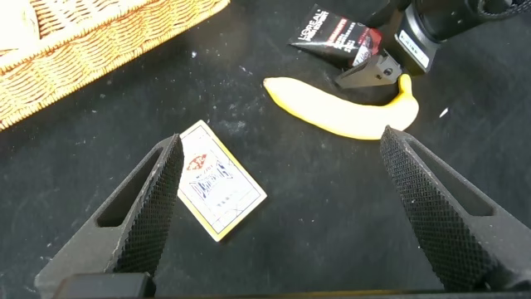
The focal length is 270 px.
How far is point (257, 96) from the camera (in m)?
0.292
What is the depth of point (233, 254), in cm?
24.2
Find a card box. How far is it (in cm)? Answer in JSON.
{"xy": [221, 190], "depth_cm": 24.1}
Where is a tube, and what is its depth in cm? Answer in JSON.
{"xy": [333, 37], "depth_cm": 30.9}
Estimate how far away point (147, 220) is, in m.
0.081
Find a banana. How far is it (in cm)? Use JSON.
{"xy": [340, 108], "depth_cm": 27.8}
